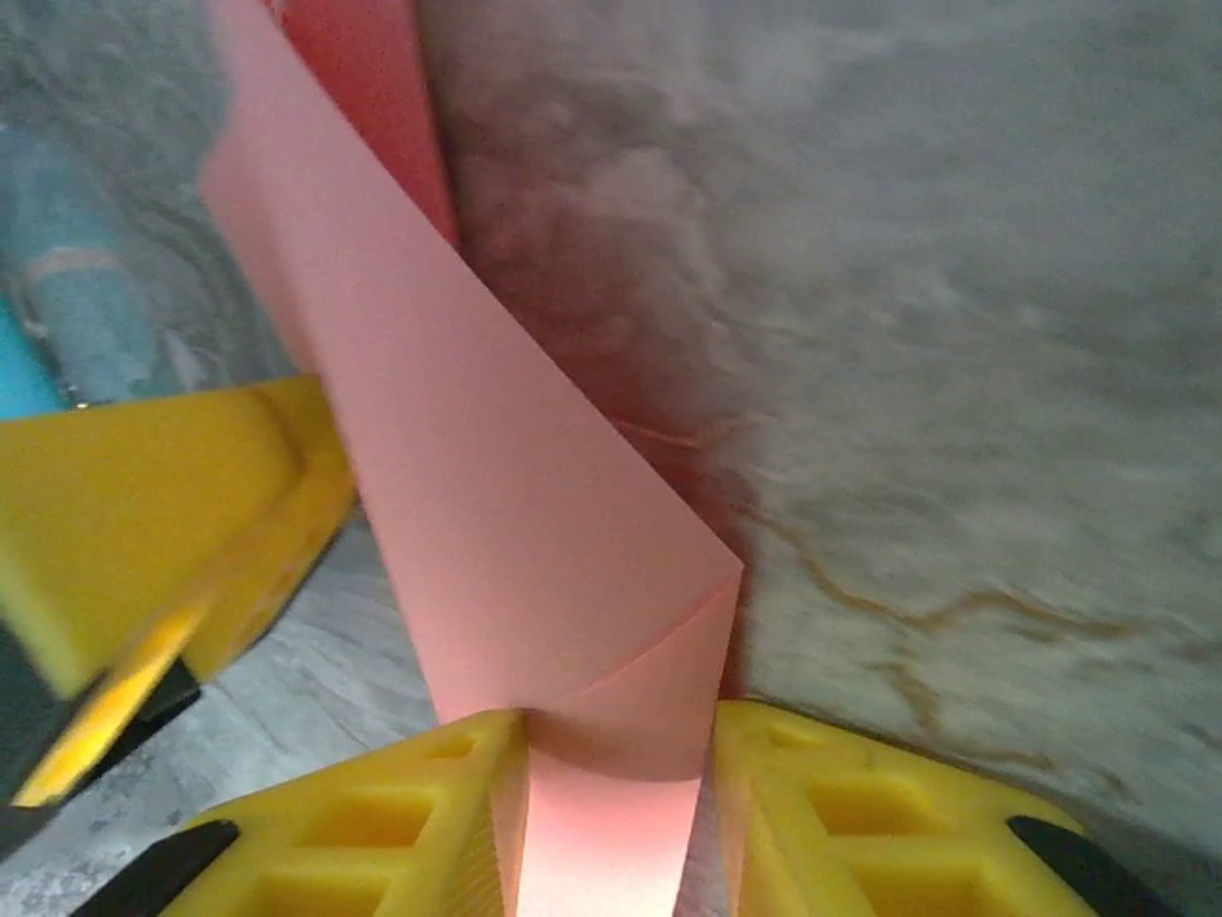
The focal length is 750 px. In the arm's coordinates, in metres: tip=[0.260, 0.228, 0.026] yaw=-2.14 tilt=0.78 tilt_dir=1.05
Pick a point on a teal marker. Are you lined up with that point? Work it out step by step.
Teal marker: at (16, 371)
Going straight down, the gripper lands at: (665, 705)
Gap right in the image: about -0.319 m
Gap up in the image: about -0.024 m, after correcting for the viewing angle (in raw pixels, the point is above the landing spot)
Image right, in the arm's axes = (cos(yaw), sin(yaw)) = (cos(-2.14), sin(-2.14)) = (-0.539, -0.842)
Image up, in the arm's axes = (-sin(yaw), cos(yaw)) = (0.842, -0.539)
Move = gap right * image right + gap up * image up = -0.319 * (-0.539, -0.842) + (-0.024) * (0.842, -0.539) = (0.152, 0.282) m
New position = tip + move = (0.260, 0.228) + (0.152, 0.282) = (0.412, 0.510) m
Distance to move = sqrt(0.152^2 + 0.282^2) = 0.320 m
Lined up (within 0.02 m)? 0.320 >= 0.02, so no
